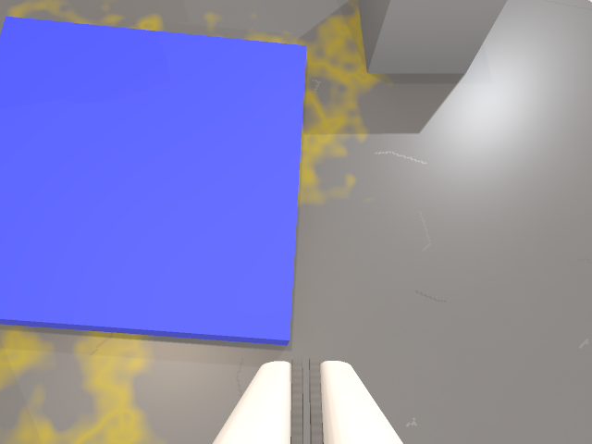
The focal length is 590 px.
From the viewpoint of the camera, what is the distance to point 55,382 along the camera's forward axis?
166mm

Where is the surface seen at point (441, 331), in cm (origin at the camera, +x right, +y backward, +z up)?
(4.4, -18.1, -3.3)

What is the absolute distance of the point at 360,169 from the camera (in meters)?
0.200

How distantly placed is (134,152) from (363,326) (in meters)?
0.090

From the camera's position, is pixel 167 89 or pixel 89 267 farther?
pixel 167 89

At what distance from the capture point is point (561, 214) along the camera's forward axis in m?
0.200

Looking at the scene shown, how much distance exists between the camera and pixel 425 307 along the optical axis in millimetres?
183

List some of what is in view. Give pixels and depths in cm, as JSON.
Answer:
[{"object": "tile", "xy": [126, 186], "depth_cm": 18.3}]

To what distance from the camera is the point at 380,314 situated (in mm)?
181

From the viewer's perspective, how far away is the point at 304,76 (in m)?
0.204

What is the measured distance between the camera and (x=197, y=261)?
0.575 feet

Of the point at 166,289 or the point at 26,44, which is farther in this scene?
the point at 26,44

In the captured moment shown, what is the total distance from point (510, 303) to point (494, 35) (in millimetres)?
106

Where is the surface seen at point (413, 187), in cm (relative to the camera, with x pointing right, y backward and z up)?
(3.9, -19.9, 1.2)

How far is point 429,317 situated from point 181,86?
4.35 inches

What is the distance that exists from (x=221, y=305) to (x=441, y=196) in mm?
83

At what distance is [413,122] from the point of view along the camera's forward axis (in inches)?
8.24
